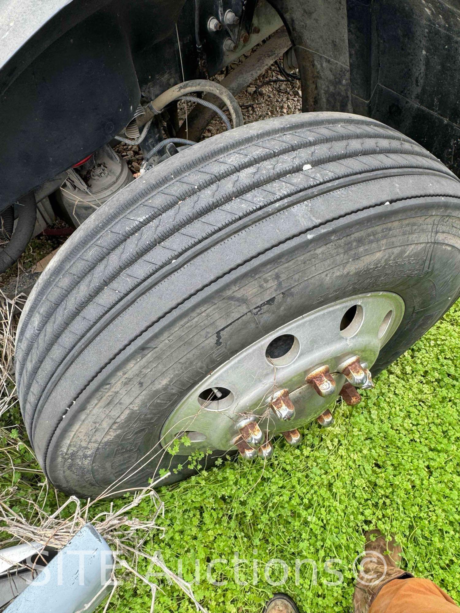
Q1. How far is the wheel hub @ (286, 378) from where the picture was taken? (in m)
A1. 1.33 m

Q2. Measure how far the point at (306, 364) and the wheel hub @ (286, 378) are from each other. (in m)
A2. 0.05 m

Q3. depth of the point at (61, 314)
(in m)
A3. 1.22 m

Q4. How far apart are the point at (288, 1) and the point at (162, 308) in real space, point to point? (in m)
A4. 0.83 m

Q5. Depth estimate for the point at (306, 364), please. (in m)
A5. 1.34 m

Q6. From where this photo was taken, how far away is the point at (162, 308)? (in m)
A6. 1.14 m

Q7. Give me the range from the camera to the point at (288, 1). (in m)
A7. 1.52 m

